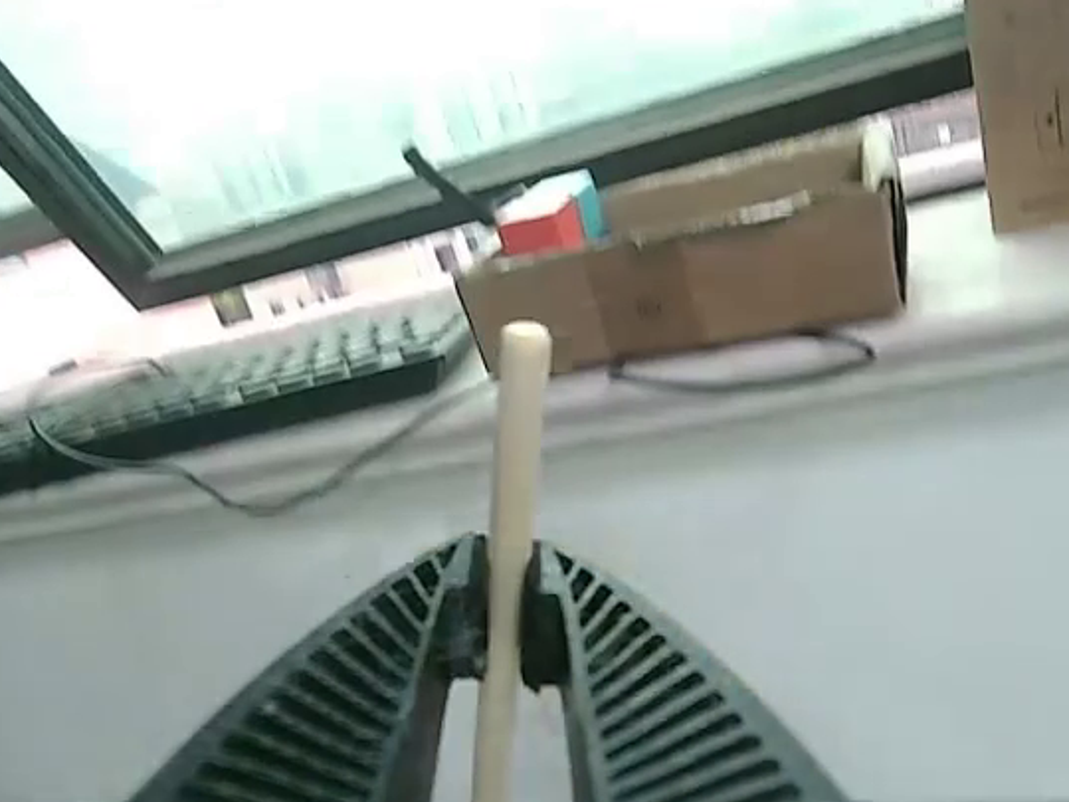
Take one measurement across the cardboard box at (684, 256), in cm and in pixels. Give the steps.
Physical size ~ 17.6 cm
Edge pixels: (462, 298), (904, 216)
Size in the image = sqrt((904 - 462)**2 + (298 - 216)**2) = 450 px
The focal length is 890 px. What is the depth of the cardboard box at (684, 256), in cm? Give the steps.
Distance = focal length * physical size / size in the image = 890 * 17.6 / 450 = 34.8 cm
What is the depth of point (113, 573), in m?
0.547
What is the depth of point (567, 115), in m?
0.700
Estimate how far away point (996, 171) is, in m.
0.369
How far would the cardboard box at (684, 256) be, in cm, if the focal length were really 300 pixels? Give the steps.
Distance = focal length * physical size / size in the image = 300 * 17.6 / 450 = 11.7 cm
